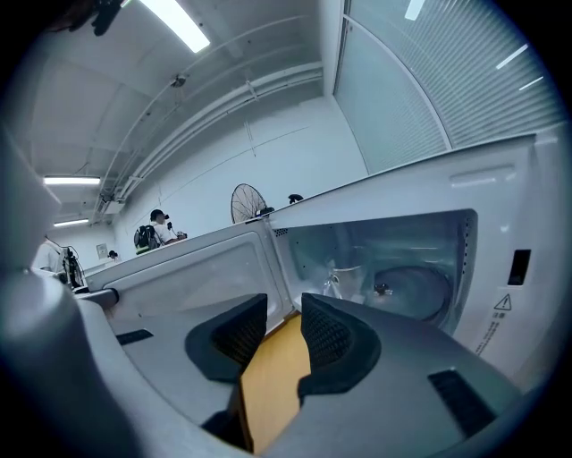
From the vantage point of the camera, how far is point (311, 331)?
0.288 ft

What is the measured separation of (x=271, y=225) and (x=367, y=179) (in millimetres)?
217

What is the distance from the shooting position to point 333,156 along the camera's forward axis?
64.24 inches

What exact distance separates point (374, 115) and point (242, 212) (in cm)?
155.1

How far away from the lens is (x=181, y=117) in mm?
1729

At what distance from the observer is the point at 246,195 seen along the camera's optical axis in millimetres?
1363

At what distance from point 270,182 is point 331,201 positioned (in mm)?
1884

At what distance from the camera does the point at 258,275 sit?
0.265 m

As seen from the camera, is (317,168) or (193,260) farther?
(317,168)

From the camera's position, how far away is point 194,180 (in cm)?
217.5

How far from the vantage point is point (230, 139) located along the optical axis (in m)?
1.974

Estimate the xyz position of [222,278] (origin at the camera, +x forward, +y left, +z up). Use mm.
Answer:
(221, 111, -97)

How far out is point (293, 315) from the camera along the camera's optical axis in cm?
29.8

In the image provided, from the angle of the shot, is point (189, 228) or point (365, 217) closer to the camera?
point (365, 217)

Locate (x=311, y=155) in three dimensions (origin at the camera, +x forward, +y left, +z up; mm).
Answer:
(1717, -378, 950)

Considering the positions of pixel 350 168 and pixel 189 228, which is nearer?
pixel 350 168

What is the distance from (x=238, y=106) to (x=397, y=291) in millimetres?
2430
